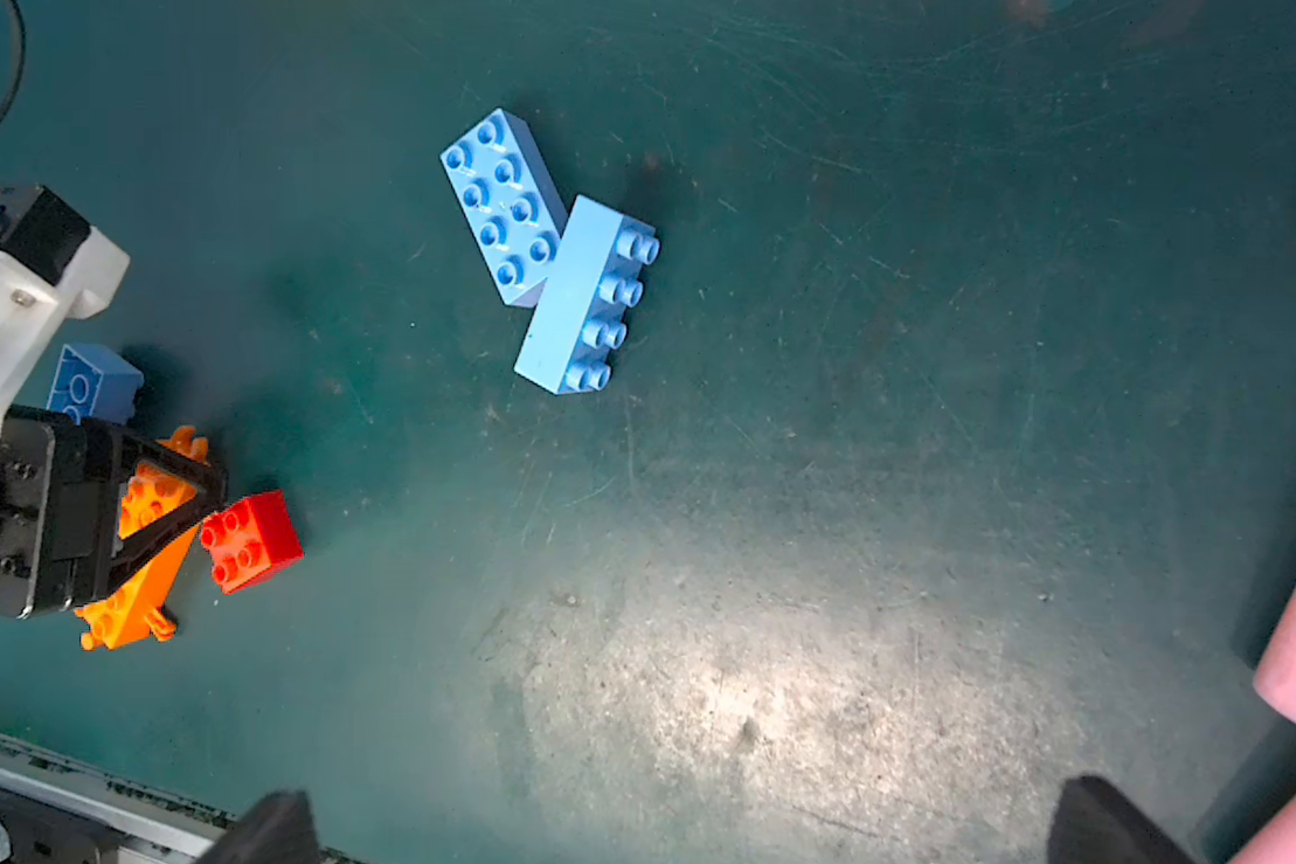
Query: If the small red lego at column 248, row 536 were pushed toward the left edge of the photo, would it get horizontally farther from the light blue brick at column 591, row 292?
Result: yes
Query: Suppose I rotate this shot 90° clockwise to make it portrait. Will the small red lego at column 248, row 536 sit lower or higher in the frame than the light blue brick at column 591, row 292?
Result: higher
